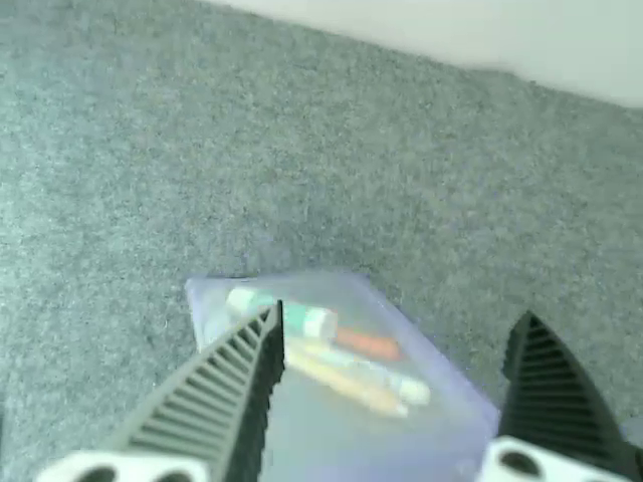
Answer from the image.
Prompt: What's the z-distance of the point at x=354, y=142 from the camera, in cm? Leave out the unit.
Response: 43.6

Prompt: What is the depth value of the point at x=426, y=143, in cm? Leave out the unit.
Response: 46.2

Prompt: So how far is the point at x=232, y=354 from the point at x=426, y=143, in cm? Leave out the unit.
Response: 40.2

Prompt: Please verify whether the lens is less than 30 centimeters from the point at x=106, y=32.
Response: No.

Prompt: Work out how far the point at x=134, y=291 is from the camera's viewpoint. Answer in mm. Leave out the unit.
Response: 332

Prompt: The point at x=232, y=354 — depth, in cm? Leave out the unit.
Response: 10.2

